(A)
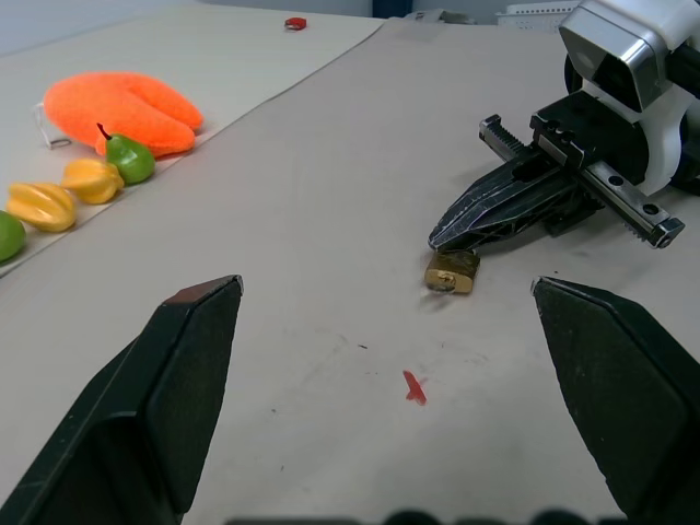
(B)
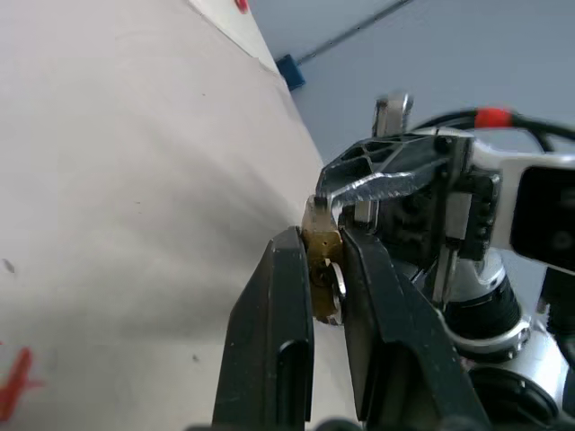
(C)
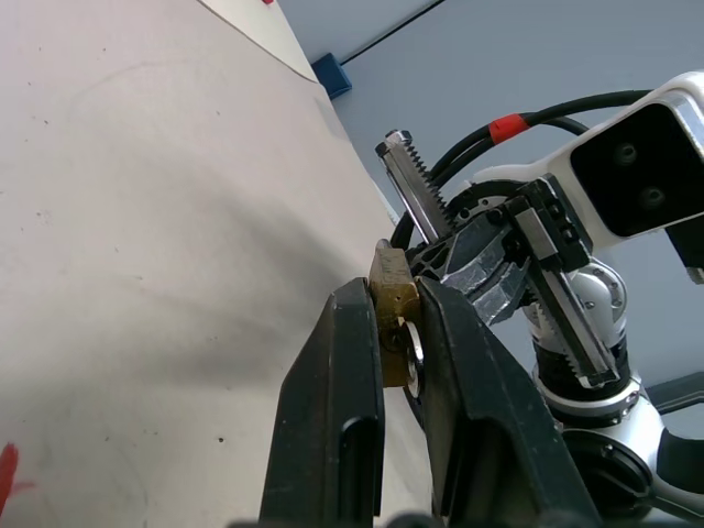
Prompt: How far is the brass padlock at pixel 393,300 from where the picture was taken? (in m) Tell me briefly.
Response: I'd estimate 0.093 meters.

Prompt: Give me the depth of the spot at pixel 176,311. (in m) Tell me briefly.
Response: I'd estimate 0.146 meters.

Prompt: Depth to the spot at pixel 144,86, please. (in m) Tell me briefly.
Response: Around 0.194 meters.

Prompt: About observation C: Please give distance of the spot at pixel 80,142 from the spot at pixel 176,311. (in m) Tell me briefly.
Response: roughly 0.065 meters

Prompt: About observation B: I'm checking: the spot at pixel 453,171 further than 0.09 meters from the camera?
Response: Yes.

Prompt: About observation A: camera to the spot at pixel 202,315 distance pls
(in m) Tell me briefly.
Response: Depth: 0.077 meters.

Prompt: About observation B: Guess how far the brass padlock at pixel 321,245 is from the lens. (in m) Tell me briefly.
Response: Approximately 0.091 meters.

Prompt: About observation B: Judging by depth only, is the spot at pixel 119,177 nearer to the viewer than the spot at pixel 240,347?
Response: No.

